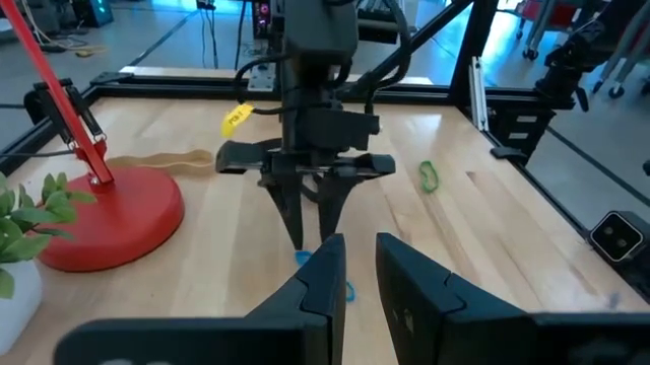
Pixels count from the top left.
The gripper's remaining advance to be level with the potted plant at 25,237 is 4 inches.
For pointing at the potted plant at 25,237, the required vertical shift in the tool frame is down.
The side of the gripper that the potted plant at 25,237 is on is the left.
